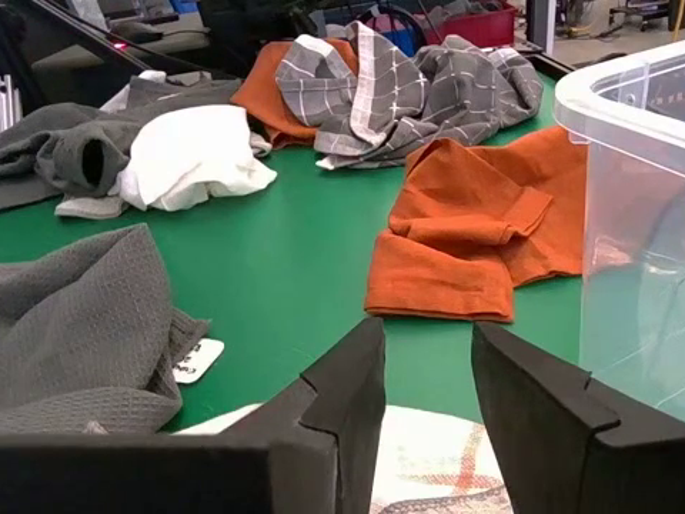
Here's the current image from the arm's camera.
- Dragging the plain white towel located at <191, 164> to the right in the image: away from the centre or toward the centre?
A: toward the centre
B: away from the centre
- A: toward the centre
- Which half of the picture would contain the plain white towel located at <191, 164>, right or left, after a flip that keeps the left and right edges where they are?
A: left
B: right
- A: left
